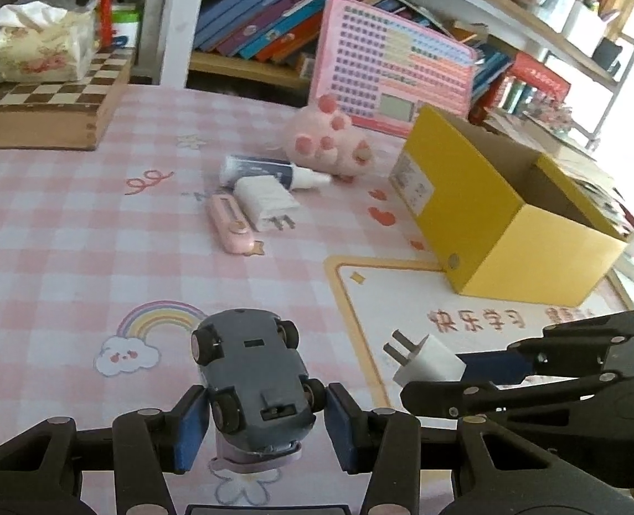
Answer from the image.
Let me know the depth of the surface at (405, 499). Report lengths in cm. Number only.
6.3

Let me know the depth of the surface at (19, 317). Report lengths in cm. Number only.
22.1

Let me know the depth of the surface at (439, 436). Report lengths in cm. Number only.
9.3

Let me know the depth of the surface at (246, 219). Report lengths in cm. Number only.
37.5

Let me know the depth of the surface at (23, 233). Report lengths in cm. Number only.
27.4

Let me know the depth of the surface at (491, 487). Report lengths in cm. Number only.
6.3

